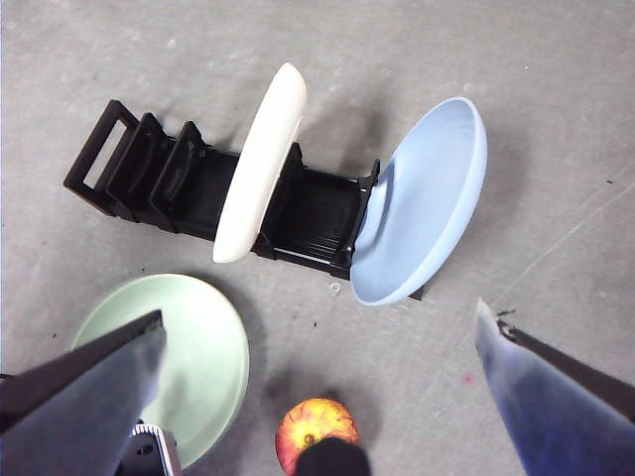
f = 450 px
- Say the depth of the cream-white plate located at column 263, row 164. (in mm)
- 341 mm.
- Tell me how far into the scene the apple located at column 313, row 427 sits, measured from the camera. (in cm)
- 37.1 cm.
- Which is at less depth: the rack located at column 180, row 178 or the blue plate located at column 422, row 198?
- The blue plate.
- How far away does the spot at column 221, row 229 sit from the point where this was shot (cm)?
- 36.3 cm.
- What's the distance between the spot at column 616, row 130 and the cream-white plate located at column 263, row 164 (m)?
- 0.406 m.
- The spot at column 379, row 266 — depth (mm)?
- 444 mm.
